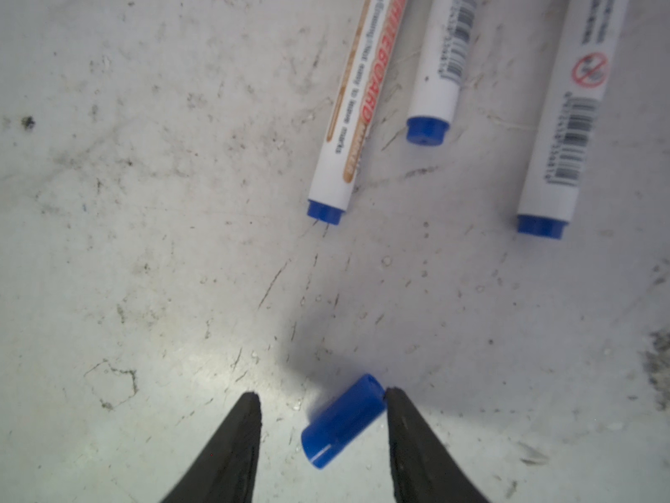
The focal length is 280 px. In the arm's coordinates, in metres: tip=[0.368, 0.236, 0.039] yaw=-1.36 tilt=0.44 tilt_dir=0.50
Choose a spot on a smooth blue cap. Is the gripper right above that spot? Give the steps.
Smooth blue cap: pixel (359, 405)
Spot straight below the gripper: (322, 376)
Gap right in the picture ≈ 0.014 m
Gap up in the picture ≈ -0.006 m
Picture right, in the arm's axes = (cos(yaw), sin(yaw)) = (cos(-1.36), sin(-1.36)) = (0.209, -0.978)
Picture up, in the arm's axes = (-sin(yaw), cos(yaw)) = (0.978, 0.209)
Move = gap right · picture right + gap up · picture up = 0.014 · (0.209, -0.978) + (-0.006) · (0.978, 0.209) = (-0.003, -0.015) m
Target = tip + move = (0.368, 0.236) + (-0.003, -0.015) = (0.365, 0.221) m
Length of the move = √((-0.003)² + (-0.015)²) = 0.015 m
Lined up (within 0.02 m)? 0.015 < 0.02, so yes
